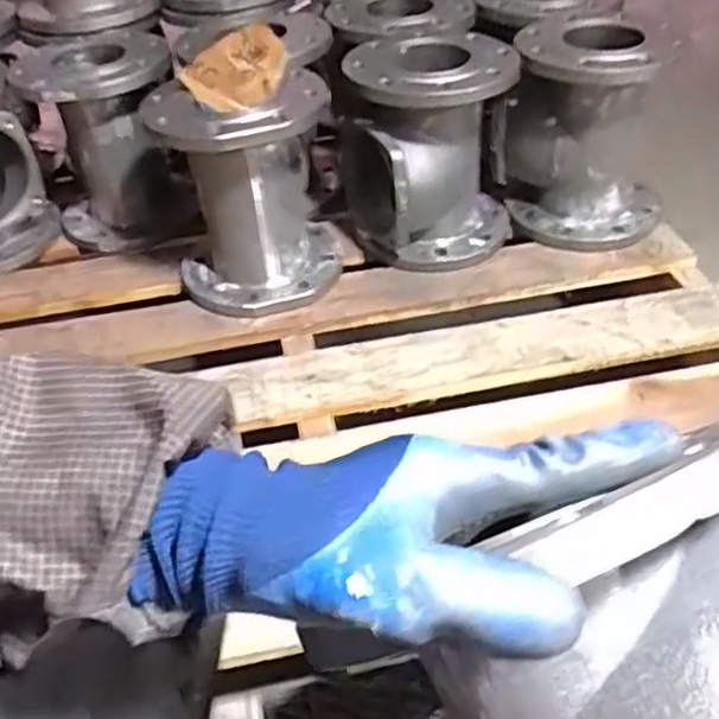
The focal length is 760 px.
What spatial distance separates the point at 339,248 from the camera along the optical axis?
1051 millimetres

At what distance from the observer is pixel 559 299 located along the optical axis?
957mm

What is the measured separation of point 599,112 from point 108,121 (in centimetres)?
63.3

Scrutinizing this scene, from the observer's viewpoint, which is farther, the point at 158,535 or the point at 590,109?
the point at 590,109

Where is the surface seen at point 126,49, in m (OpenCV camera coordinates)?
(-0.307, -0.409, 1.007)

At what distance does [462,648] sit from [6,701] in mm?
179

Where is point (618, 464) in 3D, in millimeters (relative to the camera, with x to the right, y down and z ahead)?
(91, 37, 267)

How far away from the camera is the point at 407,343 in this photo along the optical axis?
91.7 cm

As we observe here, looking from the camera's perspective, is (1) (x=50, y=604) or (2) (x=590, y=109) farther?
(2) (x=590, y=109)

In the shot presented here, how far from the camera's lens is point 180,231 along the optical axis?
113.7 cm

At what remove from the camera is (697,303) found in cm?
92.3

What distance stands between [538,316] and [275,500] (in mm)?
710

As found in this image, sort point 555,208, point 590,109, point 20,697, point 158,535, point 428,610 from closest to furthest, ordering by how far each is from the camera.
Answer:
1. point 428,610
2. point 158,535
3. point 20,697
4. point 590,109
5. point 555,208

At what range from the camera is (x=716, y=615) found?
0.860 feet

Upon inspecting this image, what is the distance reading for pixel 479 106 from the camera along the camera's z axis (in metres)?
0.921

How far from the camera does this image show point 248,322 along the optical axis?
962 millimetres

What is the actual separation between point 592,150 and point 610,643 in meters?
0.802

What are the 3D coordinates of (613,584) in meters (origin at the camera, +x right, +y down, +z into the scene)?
(0.092, 0.082, 0.277)

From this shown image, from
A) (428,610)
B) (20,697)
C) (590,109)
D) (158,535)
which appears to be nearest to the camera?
(428,610)

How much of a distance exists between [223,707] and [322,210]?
715mm

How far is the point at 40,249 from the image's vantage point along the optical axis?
1122 mm

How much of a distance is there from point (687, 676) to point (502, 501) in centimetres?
8.4

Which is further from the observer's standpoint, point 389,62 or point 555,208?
point 555,208
